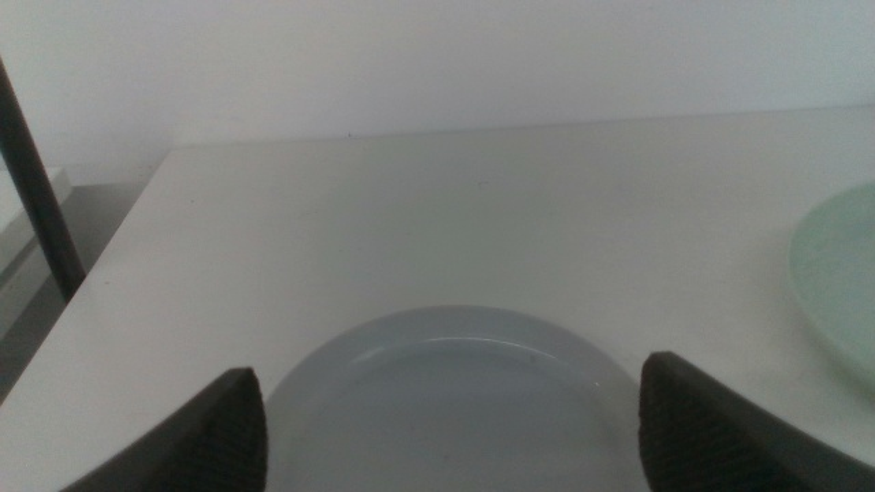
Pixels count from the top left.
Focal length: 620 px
Question: If the gripper moves left in the camera's view, relative to the dark rod at 25,168 is it heading toward it or away from it?
Answer: toward it

Question: To centre the dark rod at 25,168, which direction would be counterproductive to pan, left or right?
Answer: right

